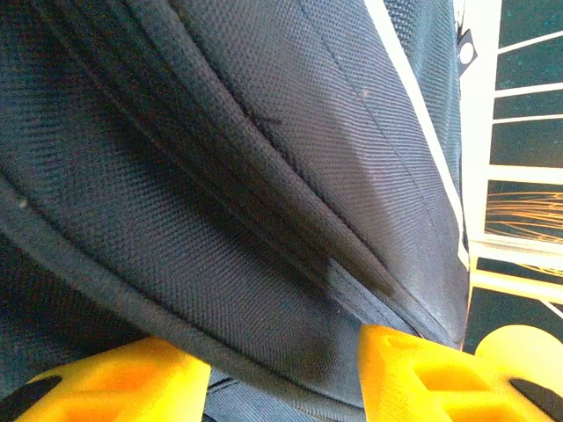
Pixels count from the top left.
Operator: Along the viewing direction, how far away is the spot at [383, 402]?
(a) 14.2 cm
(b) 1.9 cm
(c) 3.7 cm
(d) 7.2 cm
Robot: d
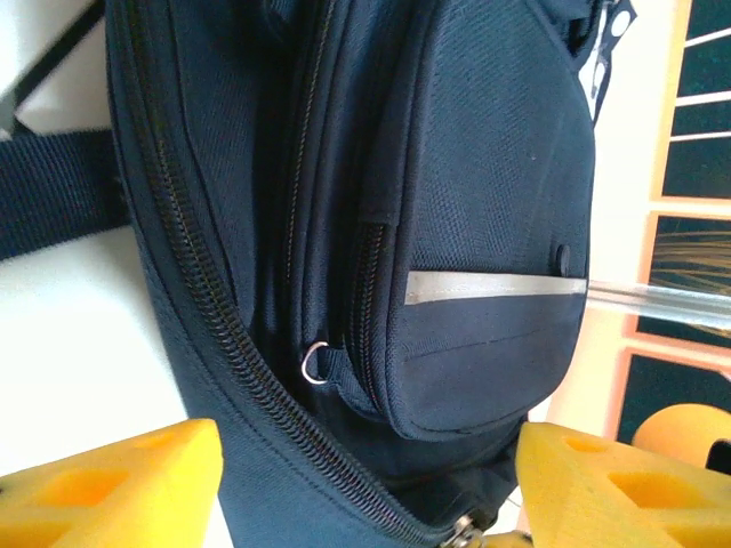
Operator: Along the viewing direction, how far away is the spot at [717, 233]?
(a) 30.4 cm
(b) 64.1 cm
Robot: b
